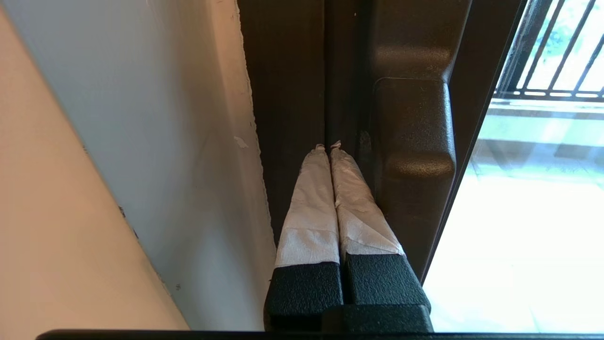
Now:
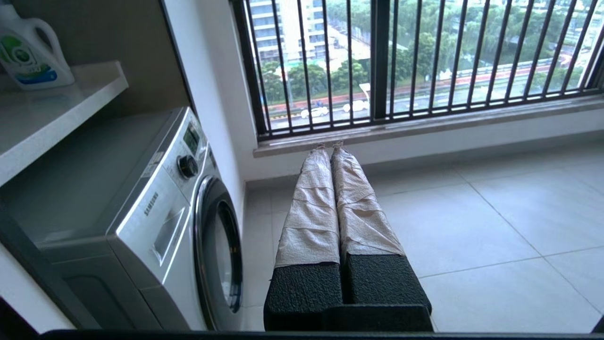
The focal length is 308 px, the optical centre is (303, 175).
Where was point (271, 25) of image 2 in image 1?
out of view
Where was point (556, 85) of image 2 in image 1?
out of view
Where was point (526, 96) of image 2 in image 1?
out of view
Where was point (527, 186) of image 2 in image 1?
out of view
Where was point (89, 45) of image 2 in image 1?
out of view
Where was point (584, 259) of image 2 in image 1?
out of view
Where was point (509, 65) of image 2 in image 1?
out of view
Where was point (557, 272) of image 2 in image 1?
out of view
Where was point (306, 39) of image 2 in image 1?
out of view
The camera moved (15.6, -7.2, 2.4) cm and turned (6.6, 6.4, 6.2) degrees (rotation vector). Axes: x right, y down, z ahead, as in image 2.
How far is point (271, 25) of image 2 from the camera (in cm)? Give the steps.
In image 1: out of view, so can't triangulate
Depth by eye ≈ 164.1 cm
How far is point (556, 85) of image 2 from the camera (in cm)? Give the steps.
In image 1: out of view, so can't triangulate
Depth by eye ≈ 207.1 cm
